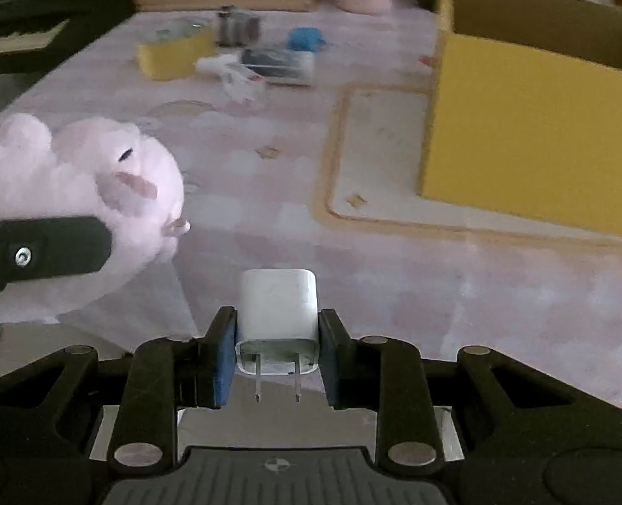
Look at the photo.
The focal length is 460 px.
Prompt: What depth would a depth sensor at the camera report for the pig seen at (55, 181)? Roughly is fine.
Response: Around 131 millimetres

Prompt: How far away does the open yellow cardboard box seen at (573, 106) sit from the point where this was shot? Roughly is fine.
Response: Around 233 millimetres

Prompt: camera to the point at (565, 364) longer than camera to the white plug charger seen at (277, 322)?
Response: Yes

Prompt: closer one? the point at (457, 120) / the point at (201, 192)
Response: The point at (457, 120)

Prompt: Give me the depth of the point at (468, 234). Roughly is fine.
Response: Around 288 millimetres

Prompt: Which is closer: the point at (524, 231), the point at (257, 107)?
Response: The point at (524, 231)

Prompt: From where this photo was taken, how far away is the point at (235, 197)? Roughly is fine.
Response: Around 313 millimetres

